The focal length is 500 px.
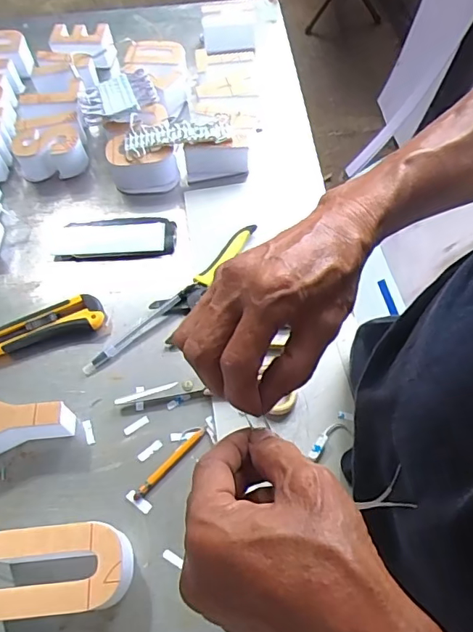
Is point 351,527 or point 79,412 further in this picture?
point 79,412

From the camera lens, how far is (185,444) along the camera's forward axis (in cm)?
47.9

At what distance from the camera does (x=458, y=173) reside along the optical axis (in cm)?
32.9

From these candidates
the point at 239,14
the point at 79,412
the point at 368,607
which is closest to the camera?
the point at 368,607

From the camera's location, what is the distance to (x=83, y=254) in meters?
0.597

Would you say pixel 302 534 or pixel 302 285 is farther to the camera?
pixel 302 285

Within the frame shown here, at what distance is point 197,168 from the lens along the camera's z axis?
2.116ft

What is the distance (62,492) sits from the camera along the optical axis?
46.5cm

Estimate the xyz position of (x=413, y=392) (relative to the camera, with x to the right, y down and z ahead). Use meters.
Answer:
(0.106, 0.046, 0.296)

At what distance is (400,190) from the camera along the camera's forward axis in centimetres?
30.8

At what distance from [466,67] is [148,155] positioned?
3.907 ft

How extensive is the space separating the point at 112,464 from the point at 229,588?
28.8cm

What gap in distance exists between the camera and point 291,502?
0.734 feet

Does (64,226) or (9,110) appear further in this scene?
(9,110)

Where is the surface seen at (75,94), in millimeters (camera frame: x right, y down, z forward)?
(-219, -300, 673)

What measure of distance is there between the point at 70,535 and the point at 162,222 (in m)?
0.359

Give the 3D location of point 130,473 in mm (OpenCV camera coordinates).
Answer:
(-100, 148, 469)

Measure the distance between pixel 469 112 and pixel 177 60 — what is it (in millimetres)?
503

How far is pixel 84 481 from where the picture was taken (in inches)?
18.48

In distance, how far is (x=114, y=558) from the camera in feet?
1.310

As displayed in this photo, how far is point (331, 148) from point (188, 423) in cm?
148.8

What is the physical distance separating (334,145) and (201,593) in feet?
5.694

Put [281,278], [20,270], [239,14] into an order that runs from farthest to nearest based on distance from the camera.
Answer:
[239,14], [20,270], [281,278]
